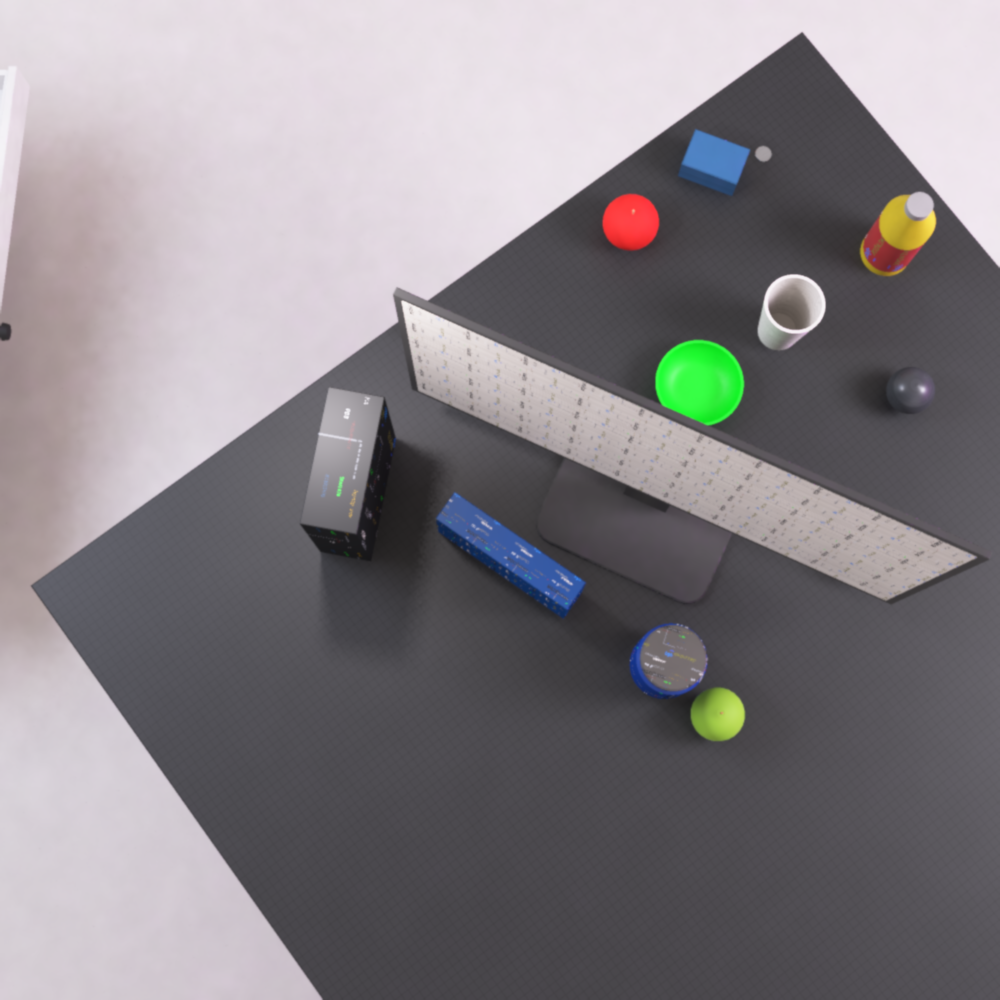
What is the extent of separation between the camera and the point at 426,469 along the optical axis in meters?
1.956

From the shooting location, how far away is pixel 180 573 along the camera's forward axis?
193.3cm

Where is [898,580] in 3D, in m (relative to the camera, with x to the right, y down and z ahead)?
(0.415, 0.084, 1.691)

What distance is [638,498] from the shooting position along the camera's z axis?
1.928 meters

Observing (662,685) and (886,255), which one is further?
(886,255)

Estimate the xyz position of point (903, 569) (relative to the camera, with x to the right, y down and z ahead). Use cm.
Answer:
(40.7, 7.0, 163.6)

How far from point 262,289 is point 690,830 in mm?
1363

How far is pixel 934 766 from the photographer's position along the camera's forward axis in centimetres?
189.8

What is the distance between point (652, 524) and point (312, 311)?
108.1 centimetres

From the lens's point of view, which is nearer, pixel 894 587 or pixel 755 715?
pixel 894 587

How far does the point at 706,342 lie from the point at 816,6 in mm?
1238

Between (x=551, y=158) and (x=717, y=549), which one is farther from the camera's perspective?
(x=551, y=158)

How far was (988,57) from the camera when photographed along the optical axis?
290.9 cm

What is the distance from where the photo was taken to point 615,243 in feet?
6.471

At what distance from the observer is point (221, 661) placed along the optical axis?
1915 mm

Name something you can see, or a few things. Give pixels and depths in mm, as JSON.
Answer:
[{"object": "bottle", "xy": [898, 234], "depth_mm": 1880}, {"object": "monitor", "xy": [665, 474], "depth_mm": 1702}]

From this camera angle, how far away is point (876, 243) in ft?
6.348

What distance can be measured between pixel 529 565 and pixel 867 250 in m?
0.577
